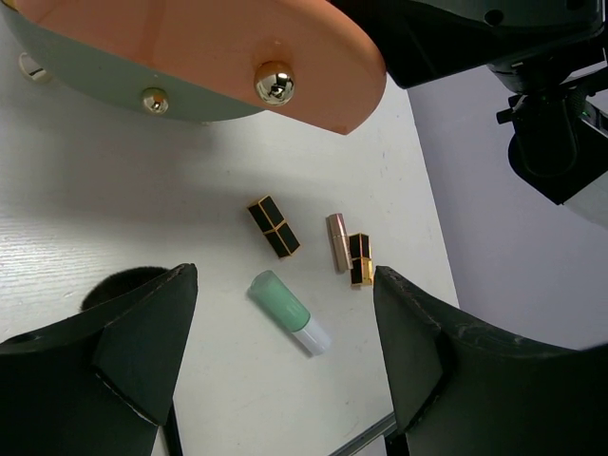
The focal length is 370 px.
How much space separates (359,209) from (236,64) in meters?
0.416

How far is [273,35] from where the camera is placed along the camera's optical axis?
18.4 centimetres

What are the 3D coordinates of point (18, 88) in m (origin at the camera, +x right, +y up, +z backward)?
(-0.225, 0.115, -0.298)

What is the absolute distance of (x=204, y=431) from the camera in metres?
0.340

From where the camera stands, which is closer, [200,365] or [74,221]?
[74,221]

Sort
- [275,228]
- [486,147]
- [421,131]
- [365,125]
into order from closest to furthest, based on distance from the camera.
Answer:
[275,228], [365,125], [486,147], [421,131]

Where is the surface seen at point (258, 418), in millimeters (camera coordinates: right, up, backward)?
(-39, -192, -381)

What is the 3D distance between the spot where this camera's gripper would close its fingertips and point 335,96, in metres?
0.143

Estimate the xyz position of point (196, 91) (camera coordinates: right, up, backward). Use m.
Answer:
(-0.088, 0.123, -0.325)

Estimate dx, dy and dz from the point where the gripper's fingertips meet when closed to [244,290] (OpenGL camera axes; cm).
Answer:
(-5.1, -4.7, -25.6)

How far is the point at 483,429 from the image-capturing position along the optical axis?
0.064 m

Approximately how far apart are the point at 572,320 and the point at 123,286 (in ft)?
2.462

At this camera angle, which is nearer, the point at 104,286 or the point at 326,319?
the point at 104,286

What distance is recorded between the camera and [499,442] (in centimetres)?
6.1

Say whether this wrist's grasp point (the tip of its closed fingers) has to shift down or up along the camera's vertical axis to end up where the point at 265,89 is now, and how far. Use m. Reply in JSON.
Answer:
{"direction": "up", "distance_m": 0.093}

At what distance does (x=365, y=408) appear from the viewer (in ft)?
1.628

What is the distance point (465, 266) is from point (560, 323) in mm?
197

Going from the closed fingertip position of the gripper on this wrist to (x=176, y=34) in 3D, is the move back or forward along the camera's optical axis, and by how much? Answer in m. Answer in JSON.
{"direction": "forward", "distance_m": 0.028}

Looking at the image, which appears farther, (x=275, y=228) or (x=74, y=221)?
(x=275, y=228)

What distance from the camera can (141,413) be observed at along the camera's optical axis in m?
0.098

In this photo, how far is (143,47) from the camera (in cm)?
18.3

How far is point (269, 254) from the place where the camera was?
441mm

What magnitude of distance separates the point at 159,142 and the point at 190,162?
0.037 metres

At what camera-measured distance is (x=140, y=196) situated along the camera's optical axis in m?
0.348

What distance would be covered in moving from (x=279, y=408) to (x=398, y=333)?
33.6 centimetres

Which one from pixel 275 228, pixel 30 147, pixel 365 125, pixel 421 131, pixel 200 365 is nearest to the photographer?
pixel 30 147

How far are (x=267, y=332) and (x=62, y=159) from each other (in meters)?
0.260
